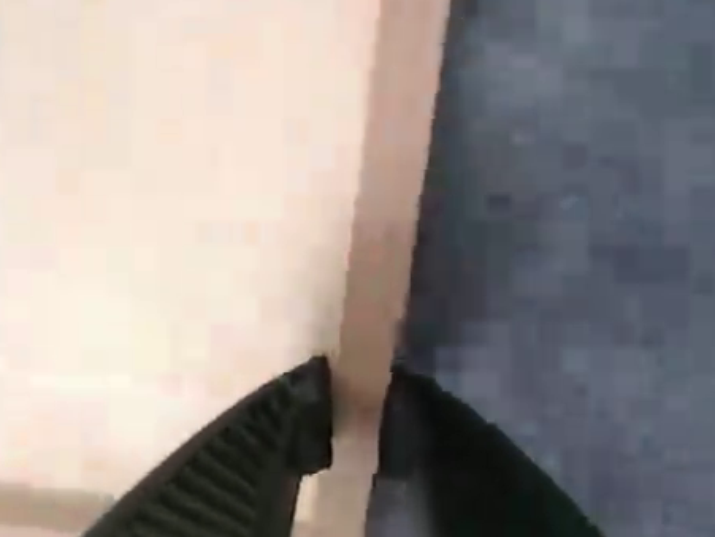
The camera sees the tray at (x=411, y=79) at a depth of 104 millimeters.
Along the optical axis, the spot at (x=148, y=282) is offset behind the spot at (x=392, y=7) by 26 millimeters.
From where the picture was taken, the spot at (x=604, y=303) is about 130 millimeters away.
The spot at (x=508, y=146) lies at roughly 121 millimeters from the camera.
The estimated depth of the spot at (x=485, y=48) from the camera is 116 millimeters.
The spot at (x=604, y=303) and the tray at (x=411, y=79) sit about 56 millimeters from each other.
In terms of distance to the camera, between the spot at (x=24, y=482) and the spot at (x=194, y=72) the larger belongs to the spot at (x=24, y=482).
